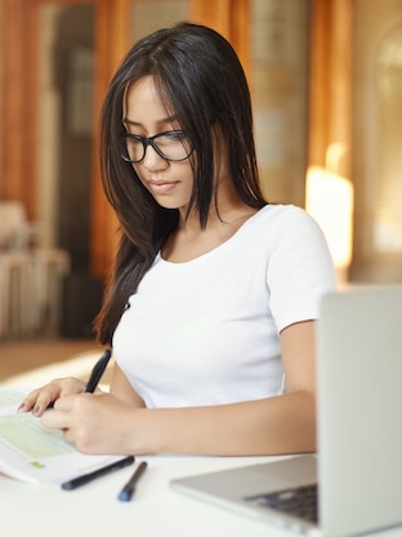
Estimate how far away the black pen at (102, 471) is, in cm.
134.8
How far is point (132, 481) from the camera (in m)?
1.296
